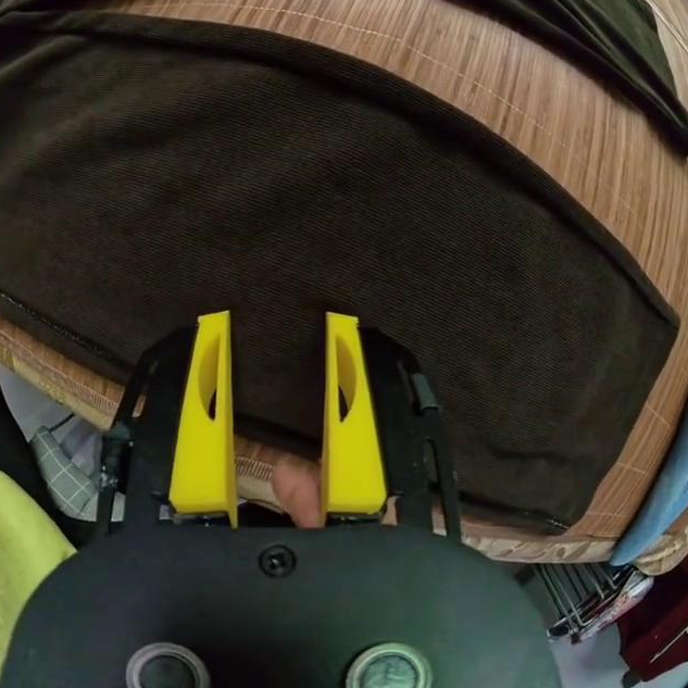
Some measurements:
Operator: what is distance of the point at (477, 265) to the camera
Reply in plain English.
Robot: About 0.196 metres from the camera.
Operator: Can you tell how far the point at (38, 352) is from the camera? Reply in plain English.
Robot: Roughly 0.180 metres from the viewpoint.
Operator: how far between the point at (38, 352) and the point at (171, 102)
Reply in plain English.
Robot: Roughly 0.241 metres in a straight line.
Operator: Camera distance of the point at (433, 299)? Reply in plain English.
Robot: About 0.198 metres from the camera.
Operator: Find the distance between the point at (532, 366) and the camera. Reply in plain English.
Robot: I'd say 0.221 metres.
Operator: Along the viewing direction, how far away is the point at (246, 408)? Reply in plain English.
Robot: I'd estimate 0.202 metres.
